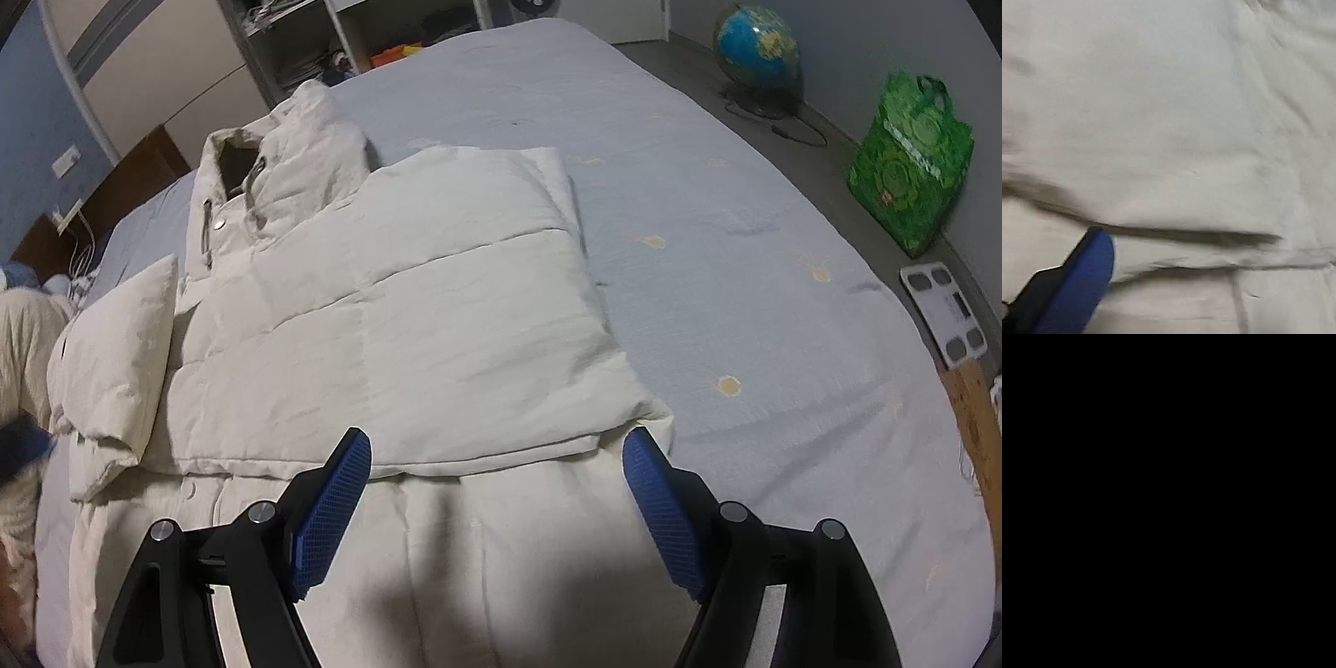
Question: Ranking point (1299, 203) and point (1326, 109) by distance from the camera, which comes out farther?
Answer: Point (1326, 109)

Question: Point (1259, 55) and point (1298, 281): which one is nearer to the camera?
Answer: Point (1298, 281)

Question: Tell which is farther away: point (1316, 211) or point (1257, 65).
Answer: Point (1257, 65)

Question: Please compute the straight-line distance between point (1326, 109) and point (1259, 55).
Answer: 70 mm

